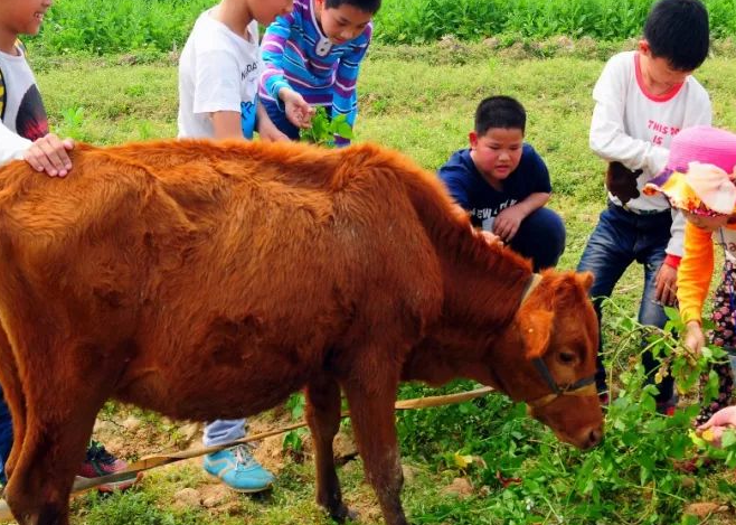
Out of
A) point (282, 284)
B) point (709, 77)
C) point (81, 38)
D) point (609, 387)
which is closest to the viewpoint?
point (282, 284)

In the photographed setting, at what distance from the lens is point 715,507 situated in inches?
160

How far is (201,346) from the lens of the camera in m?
3.42

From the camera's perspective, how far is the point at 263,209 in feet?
11.4

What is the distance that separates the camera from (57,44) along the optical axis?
49.1 feet

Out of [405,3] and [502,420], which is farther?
[405,3]

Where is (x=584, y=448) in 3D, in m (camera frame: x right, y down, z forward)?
(1.02, 0.88, 4.03)

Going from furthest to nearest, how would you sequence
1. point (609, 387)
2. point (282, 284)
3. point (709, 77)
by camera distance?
point (709, 77), point (609, 387), point (282, 284)

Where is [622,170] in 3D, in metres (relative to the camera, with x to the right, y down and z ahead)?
(1.40, -0.50, 4.68)

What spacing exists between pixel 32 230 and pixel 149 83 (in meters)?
9.02

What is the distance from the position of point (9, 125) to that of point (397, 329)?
1.82 meters

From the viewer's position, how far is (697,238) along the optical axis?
410 centimetres

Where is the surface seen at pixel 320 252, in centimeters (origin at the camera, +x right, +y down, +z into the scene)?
(-18, -4, 348)

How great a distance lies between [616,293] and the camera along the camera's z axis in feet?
20.2

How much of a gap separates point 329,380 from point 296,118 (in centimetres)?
170

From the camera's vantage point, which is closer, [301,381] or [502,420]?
[301,381]

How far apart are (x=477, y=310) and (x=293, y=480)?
1522mm

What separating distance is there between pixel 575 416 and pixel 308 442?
66.7 inches

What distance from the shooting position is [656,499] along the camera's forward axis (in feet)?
12.9

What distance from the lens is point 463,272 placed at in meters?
3.86

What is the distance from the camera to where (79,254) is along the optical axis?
129 inches

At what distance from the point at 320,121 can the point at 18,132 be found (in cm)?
174

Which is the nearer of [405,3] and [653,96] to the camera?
[653,96]
